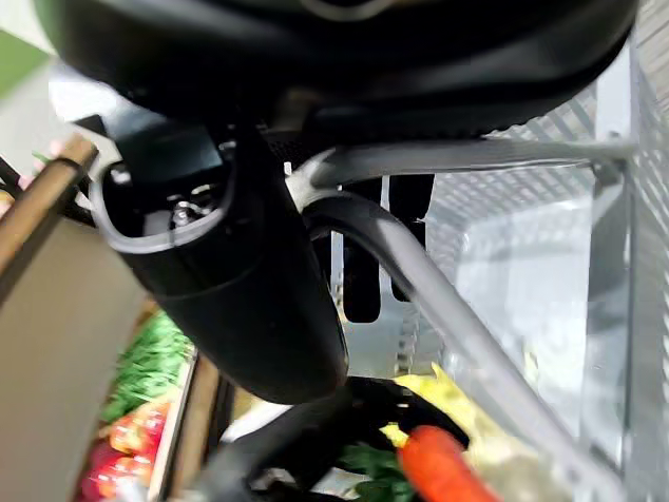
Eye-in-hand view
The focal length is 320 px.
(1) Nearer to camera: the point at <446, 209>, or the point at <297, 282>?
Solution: The closer one is the point at <297, 282>.
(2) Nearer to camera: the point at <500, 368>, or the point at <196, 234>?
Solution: The closer one is the point at <196, 234>.
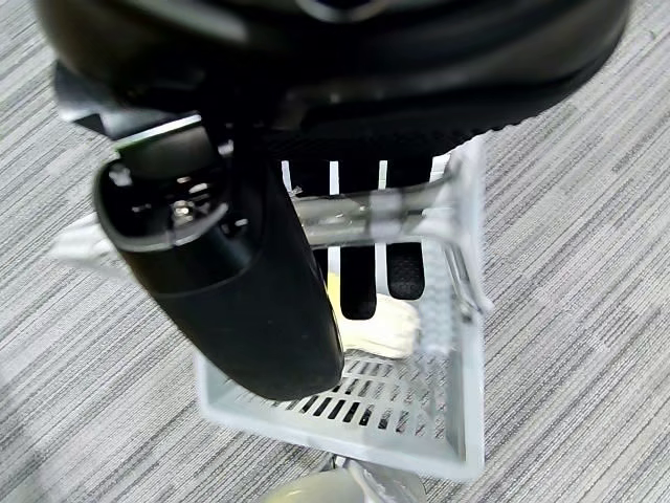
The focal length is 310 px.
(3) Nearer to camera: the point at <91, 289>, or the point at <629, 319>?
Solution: The closer one is the point at <629, 319>.
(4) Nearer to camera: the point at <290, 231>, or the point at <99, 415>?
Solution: The closer one is the point at <290, 231>.
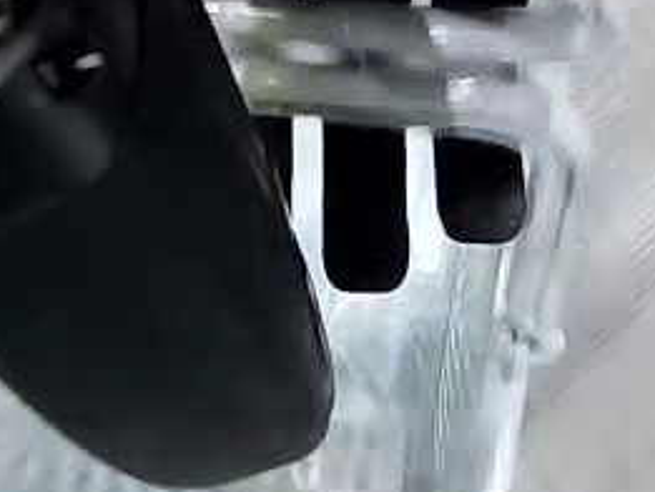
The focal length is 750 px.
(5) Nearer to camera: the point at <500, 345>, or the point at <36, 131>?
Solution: The closer one is the point at <36, 131>.
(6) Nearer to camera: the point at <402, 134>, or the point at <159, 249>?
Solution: The closer one is the point at <159, 249>.
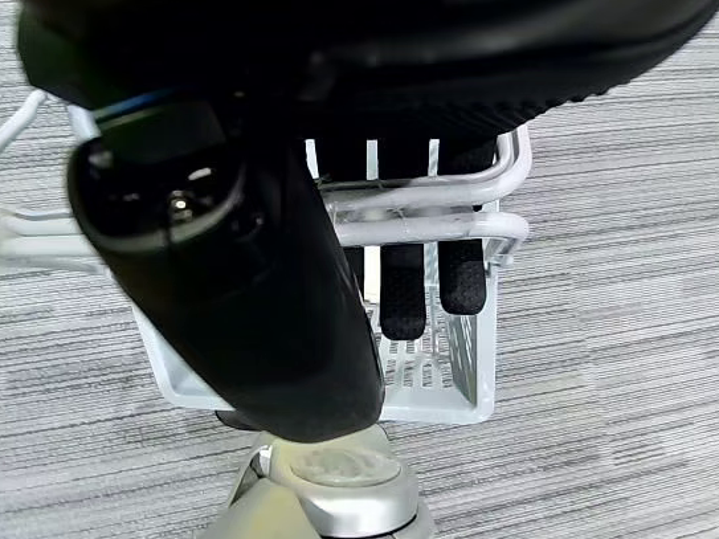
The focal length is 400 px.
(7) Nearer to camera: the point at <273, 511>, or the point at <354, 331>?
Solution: The closer one is the point at <354, 331>.
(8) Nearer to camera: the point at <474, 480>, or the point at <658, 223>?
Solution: The closer one is the point at <474, 480>.
